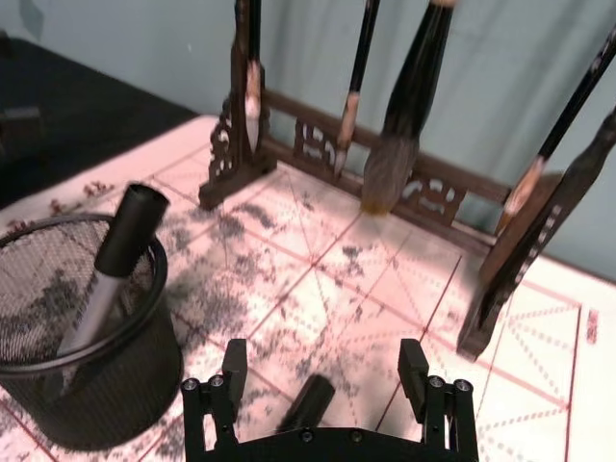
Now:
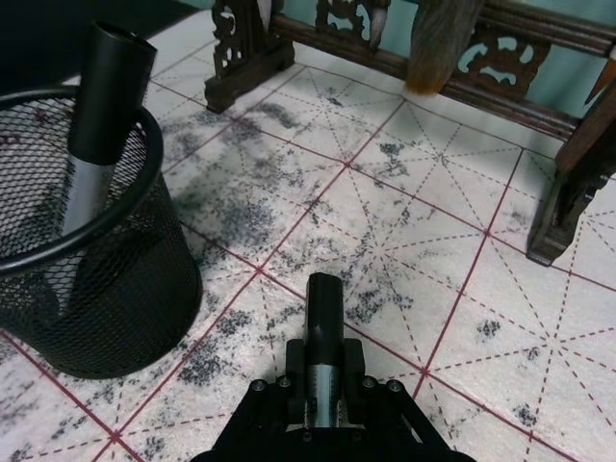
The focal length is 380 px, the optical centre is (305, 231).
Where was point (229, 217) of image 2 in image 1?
[211, 307]
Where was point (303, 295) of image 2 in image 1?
[269, 381]
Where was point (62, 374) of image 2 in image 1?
[55, 446]
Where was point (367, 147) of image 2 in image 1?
[331, 249]
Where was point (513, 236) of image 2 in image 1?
[447, 333]
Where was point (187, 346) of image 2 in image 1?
[166, 423]
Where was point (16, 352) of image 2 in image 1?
[16, 425]
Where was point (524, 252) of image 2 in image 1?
[454, 348]
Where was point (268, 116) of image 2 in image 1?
[250, 216]
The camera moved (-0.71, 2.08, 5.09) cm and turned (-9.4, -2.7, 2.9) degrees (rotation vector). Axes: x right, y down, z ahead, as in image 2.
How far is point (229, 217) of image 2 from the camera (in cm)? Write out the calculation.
Same point in image 1: (211, 307)
Lens distortion: small
Without the rotation = (211, 307) rotated by (9.4, 2.7, -2.9) degrees = (234, 247)
Parallax in y = 247 - 217 = 30 px
Pixels from centre = 247 - 231 = 16 px
Depth = (focal length * move down - pixels from centre * move ahead) / parallax = (380 * 2.08 - 16 * 5.09) / 30 = (790.4 - 81.44) / 30 = 708.96 / 30 = 23.6 cm
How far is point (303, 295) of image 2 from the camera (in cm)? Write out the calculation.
Same point in image 1: (269, 381)
Lens distortion: small
Without the rotation = (269, 381) rotated by (9.4, 2.7, -2.9) degrees = (294, 314)
Parallax in y = 314 - 295 = 19 px
Pixels from centre = 314 - 231 = 83 px
Depth = (focal length * move down - pixels from centre * move ahead) / parallax = (380 * 2.08 - 83 * 5.09) / 19 = (790.4 - 422.47) / 19 = 367.93 / 19 = 19.4 cm
